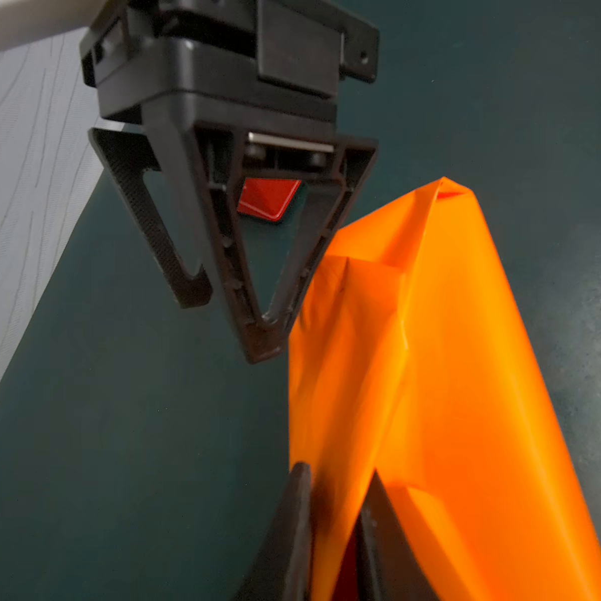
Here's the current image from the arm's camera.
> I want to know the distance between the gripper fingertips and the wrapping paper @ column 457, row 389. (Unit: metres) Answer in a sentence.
The Euclidean distance from the gripper fingertips to the wrapping paper @ column 457, row 389 is 0.046 m.
